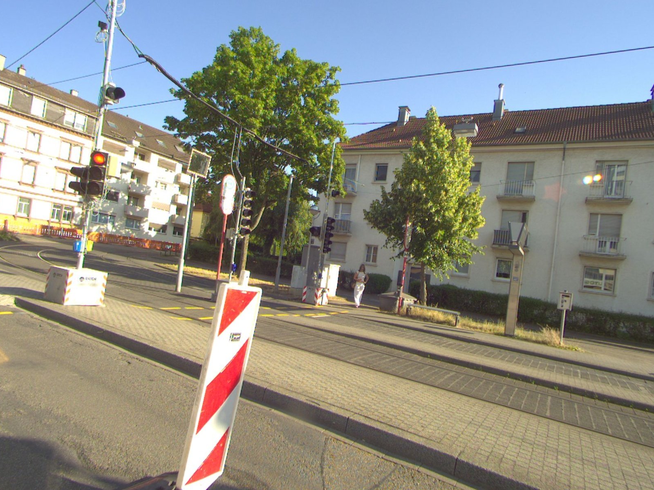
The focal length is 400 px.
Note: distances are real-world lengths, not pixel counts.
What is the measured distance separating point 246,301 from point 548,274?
18266mm

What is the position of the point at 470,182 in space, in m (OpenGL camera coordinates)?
(5.90, 2.46, -16.55)

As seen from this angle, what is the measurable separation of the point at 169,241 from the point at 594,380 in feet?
179

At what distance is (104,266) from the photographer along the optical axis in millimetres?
18832

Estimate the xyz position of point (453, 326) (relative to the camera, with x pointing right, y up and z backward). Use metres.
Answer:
(4.36, -2.72, -13.76)

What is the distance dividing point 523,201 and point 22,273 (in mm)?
24471

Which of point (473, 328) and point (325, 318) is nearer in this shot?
point (325, 318)

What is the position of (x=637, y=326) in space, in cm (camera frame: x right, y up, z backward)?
(1376, -346, -1760)

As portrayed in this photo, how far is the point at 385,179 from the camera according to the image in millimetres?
29286

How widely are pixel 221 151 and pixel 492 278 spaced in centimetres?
1759

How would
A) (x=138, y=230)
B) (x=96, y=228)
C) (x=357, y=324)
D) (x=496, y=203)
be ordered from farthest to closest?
(x=138, y=230), (x=96, y=228), (x=496, y=203), (x=357, y=324)

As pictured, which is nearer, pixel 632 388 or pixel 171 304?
pixel 632 388

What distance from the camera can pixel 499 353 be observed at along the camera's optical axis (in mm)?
10216

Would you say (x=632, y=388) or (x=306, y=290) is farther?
(x=306, y=290)

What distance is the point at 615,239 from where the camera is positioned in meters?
21.8

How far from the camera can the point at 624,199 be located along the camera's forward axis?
2175cm

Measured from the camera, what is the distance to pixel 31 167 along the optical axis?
42208 mm

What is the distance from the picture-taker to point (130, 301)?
10135 mm

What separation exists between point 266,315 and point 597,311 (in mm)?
16135

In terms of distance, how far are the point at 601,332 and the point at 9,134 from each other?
5119 cm

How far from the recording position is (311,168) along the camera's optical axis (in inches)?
806

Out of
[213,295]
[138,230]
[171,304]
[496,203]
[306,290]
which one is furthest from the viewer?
[138,230]

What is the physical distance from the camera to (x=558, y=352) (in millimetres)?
11014
